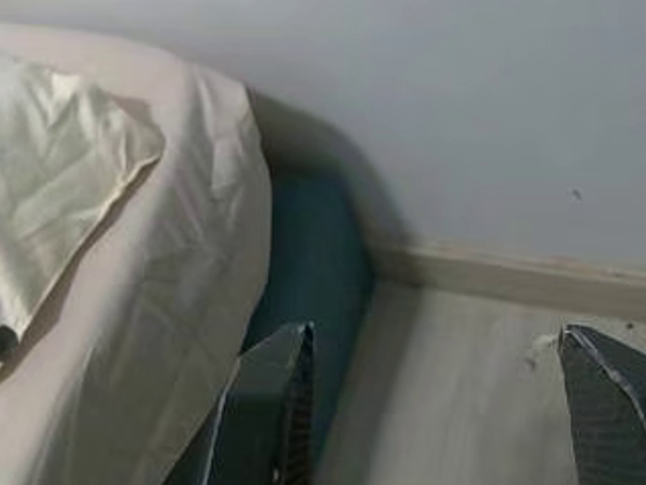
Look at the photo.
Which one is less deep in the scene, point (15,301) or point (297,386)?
Point (297,386).
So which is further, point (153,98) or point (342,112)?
Point (342,112).
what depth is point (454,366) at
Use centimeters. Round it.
Roughly 86 cm.
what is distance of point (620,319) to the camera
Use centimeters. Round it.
Roughly 84 cm.
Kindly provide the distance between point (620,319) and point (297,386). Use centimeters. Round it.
Roughly 81 cm.
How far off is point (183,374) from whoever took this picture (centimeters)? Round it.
Roughly 59 cm.
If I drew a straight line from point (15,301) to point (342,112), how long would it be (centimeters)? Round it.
Roughly 32 cm.
